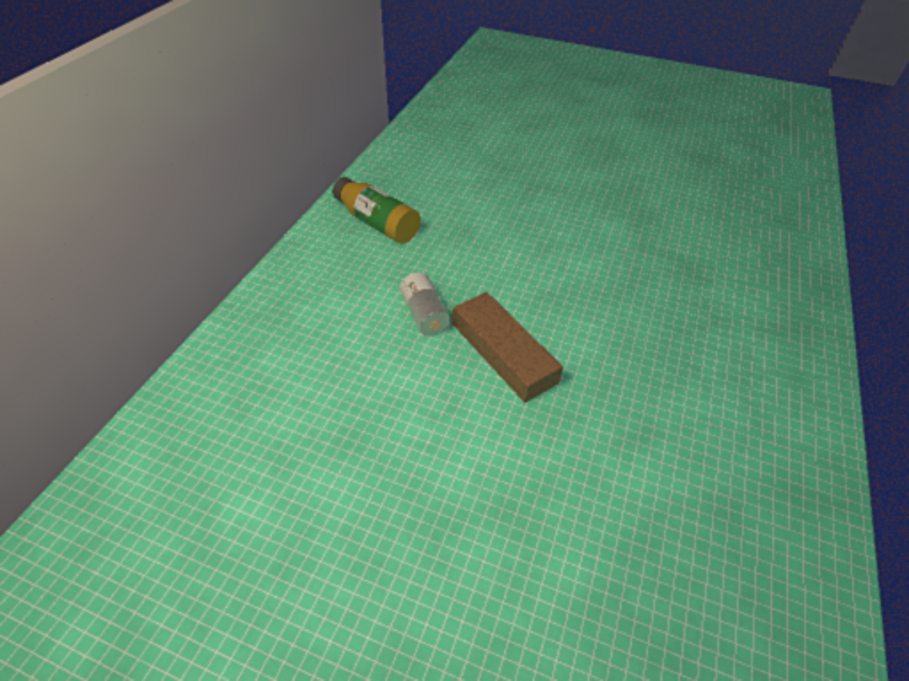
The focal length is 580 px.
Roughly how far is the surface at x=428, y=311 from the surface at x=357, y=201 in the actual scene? about 7.6 inches
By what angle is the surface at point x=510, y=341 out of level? about 0 deg
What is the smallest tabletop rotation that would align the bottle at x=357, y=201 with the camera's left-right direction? about 41 deg
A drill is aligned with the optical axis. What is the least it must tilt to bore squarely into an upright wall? about 49 deg
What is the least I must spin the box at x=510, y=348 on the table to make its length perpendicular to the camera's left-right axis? about 36 deg
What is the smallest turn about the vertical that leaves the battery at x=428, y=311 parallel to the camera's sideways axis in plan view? about 68 deg
